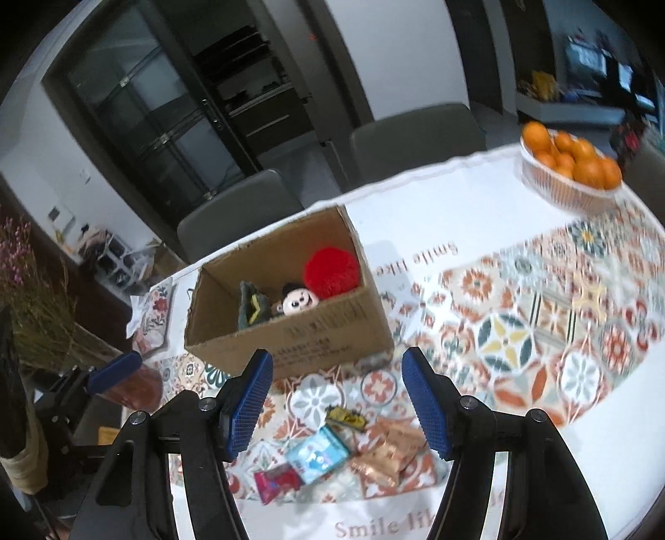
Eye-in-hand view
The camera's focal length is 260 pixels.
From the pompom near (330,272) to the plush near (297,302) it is 65 millimetres.
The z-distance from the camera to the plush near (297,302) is 357 millimetres.
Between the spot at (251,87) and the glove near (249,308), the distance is 3467 millimetres.
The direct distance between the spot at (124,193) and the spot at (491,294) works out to 1868 millimetres.
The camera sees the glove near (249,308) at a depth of 354 millimetres.
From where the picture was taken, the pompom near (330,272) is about 335 millimetres away.
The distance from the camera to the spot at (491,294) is 323 millimetres.
